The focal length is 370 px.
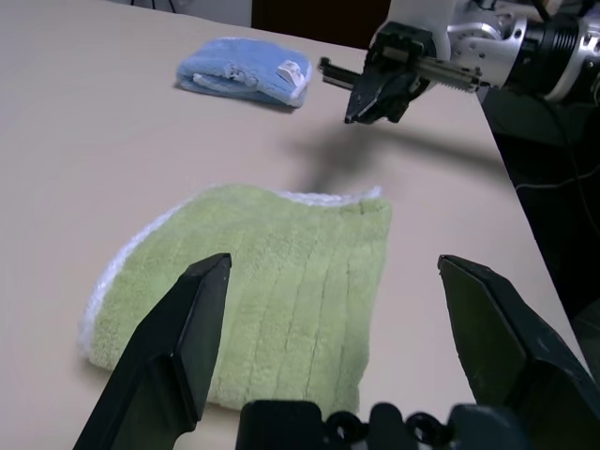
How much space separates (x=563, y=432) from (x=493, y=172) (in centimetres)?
34.0

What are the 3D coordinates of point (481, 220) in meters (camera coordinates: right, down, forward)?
(0.149, -0.007, 0.302)

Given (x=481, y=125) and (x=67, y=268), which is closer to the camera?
(x=67, y=268)

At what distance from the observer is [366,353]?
19.8 centimetres

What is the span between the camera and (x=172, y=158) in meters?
0.295

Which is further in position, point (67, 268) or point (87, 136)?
point (87, 136)

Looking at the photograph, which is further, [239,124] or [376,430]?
[239,124]

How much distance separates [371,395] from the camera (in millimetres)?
187

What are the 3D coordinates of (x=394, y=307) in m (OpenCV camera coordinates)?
(0.058, 0.048, 0.228)

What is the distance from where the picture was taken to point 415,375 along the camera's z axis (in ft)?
0.650

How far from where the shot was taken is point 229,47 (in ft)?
1.298

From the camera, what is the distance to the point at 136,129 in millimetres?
317

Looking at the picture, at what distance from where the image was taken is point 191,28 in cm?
50.2

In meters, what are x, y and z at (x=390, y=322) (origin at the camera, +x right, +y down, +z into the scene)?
(0.054, 0.056, 0.219)

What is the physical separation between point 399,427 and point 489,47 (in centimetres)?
33.7

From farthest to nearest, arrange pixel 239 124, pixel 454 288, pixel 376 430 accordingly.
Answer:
pixel 239 124
pixel 454 288
pixel 376 430

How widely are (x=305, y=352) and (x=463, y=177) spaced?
241 millimetres

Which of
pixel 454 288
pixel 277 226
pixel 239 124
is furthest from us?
pixel 239 124

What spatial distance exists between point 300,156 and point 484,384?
26.1 cm

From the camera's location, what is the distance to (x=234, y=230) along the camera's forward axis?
0.240 metres

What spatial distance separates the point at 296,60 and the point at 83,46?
0.819ft

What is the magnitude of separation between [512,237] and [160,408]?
0.297 m

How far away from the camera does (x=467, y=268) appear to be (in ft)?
0.335
